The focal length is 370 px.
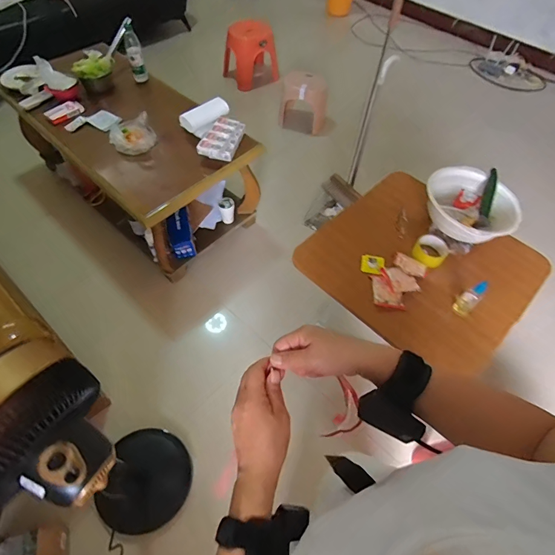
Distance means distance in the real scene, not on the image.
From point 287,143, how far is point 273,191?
2.079 feet

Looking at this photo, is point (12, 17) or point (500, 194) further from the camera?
point (12, 17)

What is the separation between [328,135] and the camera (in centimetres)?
211.8

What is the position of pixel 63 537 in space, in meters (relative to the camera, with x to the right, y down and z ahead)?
(-0.607, 0.737, 1.045)

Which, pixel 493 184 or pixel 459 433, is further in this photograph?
pixel 493 184

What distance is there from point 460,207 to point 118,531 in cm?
142.5

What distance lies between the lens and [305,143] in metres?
2.183

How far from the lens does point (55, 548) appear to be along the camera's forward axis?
3.373 feet

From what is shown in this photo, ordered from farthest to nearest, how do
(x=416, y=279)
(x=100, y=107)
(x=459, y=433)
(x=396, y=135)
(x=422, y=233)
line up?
(x=396, y=135)
(x=100, y=107)
(x=422, y=233)
(x=416, y=279)
(x=459, y=433)

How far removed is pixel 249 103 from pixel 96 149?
103.3 centimetres

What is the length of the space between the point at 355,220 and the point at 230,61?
169.7cm

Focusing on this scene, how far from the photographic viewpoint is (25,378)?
1.908ft

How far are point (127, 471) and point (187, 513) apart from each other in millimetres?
229

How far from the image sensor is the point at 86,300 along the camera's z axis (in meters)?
1.547

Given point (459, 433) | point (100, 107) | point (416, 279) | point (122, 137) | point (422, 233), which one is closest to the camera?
point (459, 433)

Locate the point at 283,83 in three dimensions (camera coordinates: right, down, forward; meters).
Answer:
(0.032, -1.078, 2.047)

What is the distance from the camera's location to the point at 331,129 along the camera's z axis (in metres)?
2.114

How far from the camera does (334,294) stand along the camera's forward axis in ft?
3.377

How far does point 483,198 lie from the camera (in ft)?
3.736

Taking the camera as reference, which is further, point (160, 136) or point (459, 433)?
point (160, 136)

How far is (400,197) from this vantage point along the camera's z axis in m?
1.188

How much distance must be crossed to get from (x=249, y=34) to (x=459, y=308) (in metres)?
1.902

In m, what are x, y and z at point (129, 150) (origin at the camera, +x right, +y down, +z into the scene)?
(-0.543, -0.465, 1.346)
